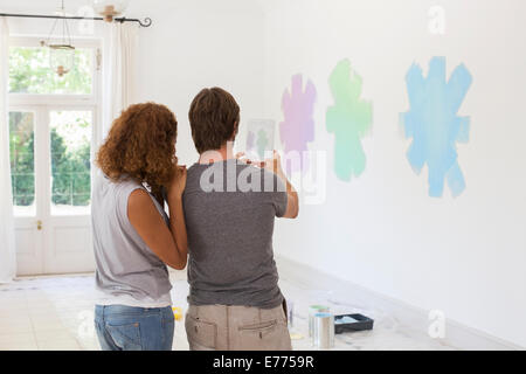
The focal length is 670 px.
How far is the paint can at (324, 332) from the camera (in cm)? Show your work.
Opposite edges: (323, 312), (322, 349)
Real size ≈ 24.7 cm
Apparent size = √((323 − 322)² + (349 − 312)²) = 37 px
Depth = focal length × real size / apparent size = 670 × 24.7 / 37 = 447.3 cm
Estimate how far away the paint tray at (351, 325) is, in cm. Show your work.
Opposite edges: (333, 324), (374, 321)
Real size ≈ 29.0 cm
Apparent size = √((374 − 333)² + (324 − 321)²) = 41 px
Depth = focal length × real size / apparent size = 670 × 29.0 / 41 = 473.9 cm
